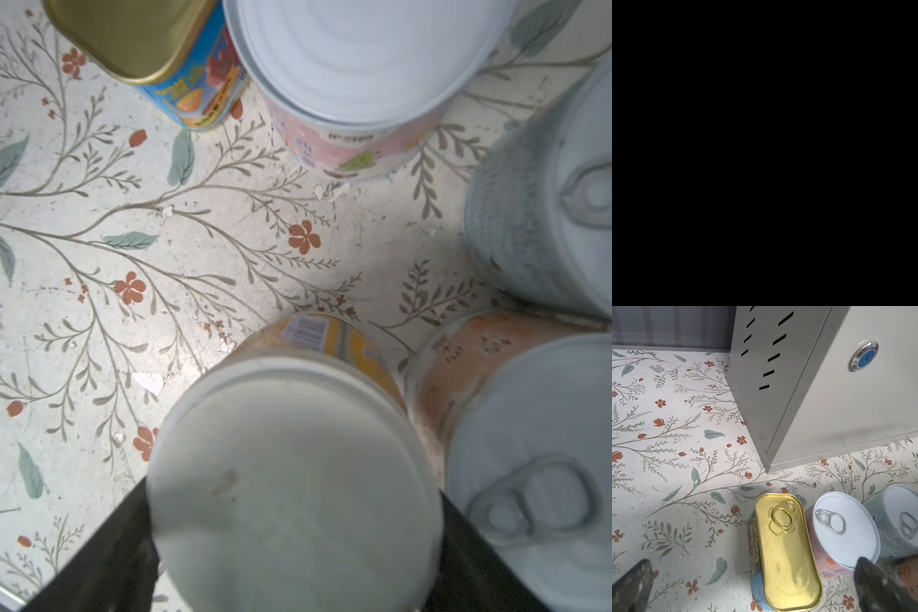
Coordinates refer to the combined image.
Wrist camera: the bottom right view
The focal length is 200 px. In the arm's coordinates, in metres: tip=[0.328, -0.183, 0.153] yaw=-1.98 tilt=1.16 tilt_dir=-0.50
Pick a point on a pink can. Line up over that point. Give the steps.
Pink can: pixel (843, 529)
Going straight down, the gripper lands at: (719, 604)
Offset right in the image ≈ 0.115 m
Offset up in the image ≈ 0.055 m
Image right, in the arm's axes = (cos(yaw), sin(yaw)) = (cos(-1.98), sin(-1.98)) = (-0.398, -0.917)
Image up, in the arm's axes = (-sin(yaw), cos(yaw)) = (0.917, -0.398)
Move = offset right * image right + offset up * image up = 0.115 * (-0.398, -0.917) + 0.055 * (0.917, -0.398) = (0.005, -0.127) m
Target = tip + move = (0.328, -0.183) + (0.005, -0.127) = (0.333, -0.310) m
Distance to move = sqrt(0.005^2 + (-0.127)^2) = 0.127 m
Lined up already (within 0.02 m)? 0.127 >= 0.02, so no
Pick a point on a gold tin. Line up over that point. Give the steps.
Gold tin: pixel (788, 554)
Going straight down, the gripper lands at: (719, 604)
Offset right in the image ≈ 0.057 m
Offset up in the image ≈ 0.034 m
Image right, in the arm's axes = (cos(yaw), sin(yaw)) = (cos(-1.98), sin(-1.98)) = (-0.398, -0.917)
Image up, in the arm's axes = (-sin(yaw), cos(yaw)) = (0.917, -0.398)
Move = offset right * image right + offset up * image up = 0.057 * (-0.398, -0.917) + 0.034 * (0.917, -0.398) = (0.008, -0.066) m
Target = tip + move = (0.328, -0.183) + (0.008, -0.066) = (0.336, -0.249) m
Distance to move = sqrt(0.008^2 + (-0.066)^2) = 0.066 m
Lined up already (within 0.02 m)? 0.066 >= 0.02, so no
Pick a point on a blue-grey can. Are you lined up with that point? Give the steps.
Blue-grey can: pixel (904, 520)
Going straight down, the gripper lands at: (719, 604)
Offset right in the image ≈ 0.199 m
Offset up in the image ≈ 0.071 m
Image right, in the arm's axes = (cos(yaw), sin(yaw)) = (cos(-1.98), sin(-1.98)) = (-0.398, -0.917)
Image up, in the arm's axes = (-sin(yaw), cos(yaw)) = (0.917, -0.398)
Move = offset right * image right + offset up * image up = 0.199 * (-0.398, -0.917) + 0.071 * (0.917, -0.398) = (-0.014, -0.211) m
Target = tip + move = (0.328, -0.183) + (-0.014, -0.211) = (0.314, -0.394) m
Distance to move = sqrt((-0.014)^2 + (-0.211)^2) = 0.211 m
Lined up (within 0.02 m)? 0.211 >= 0.02, so no
